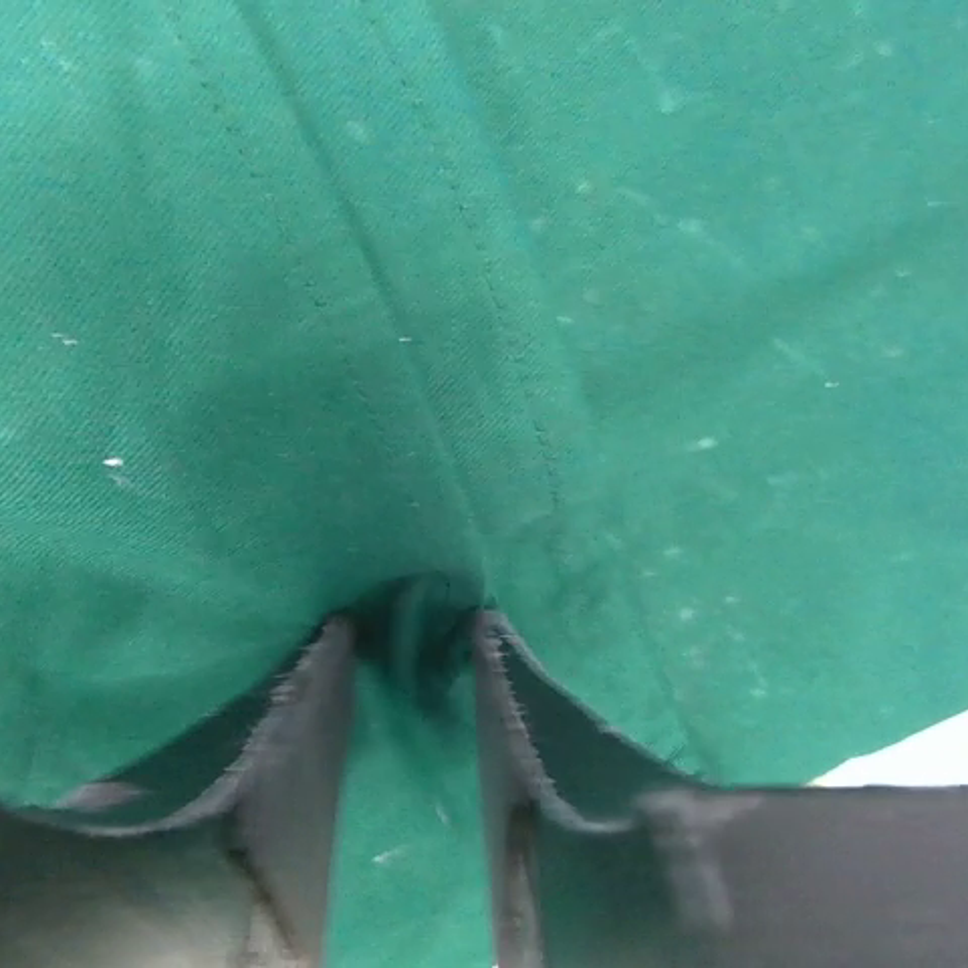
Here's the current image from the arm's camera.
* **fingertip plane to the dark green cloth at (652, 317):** 0.032 m
